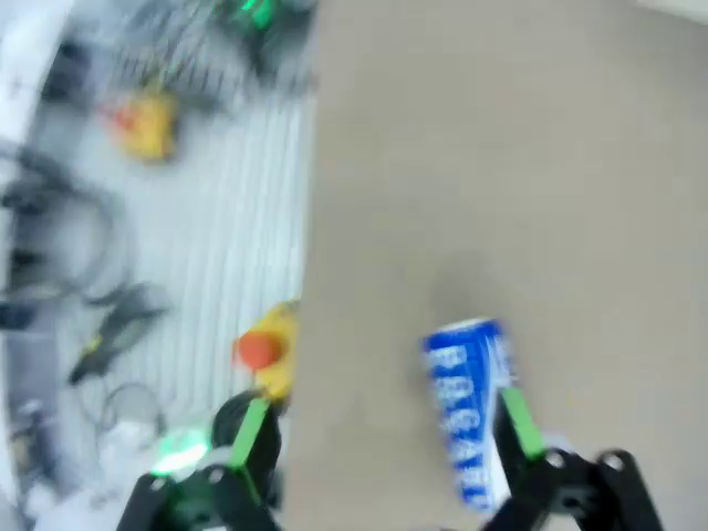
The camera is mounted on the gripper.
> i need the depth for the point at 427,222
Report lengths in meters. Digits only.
0.311
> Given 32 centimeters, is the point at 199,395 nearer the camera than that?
nope
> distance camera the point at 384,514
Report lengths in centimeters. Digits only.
29.5
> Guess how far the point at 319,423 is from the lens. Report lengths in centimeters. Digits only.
31.7
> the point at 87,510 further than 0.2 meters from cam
yep
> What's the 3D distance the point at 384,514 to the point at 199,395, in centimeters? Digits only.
29.8
